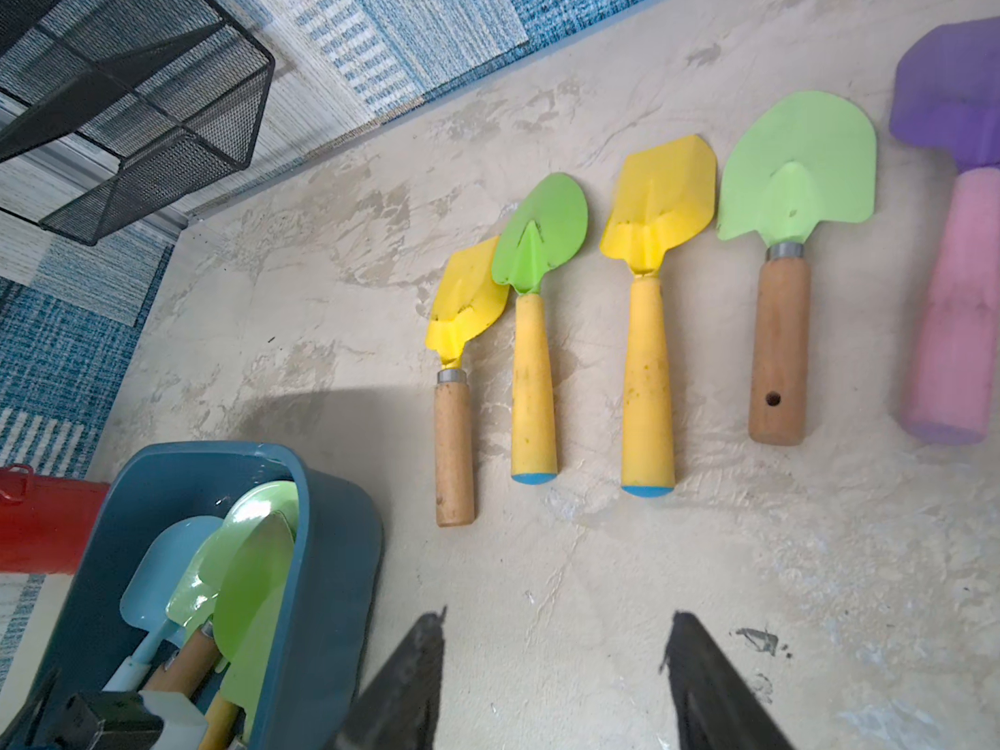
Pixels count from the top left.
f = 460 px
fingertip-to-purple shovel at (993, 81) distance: 0.269 m
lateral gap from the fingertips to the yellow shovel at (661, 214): Right: 0.054 m
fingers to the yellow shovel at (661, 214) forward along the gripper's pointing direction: 0.194 m
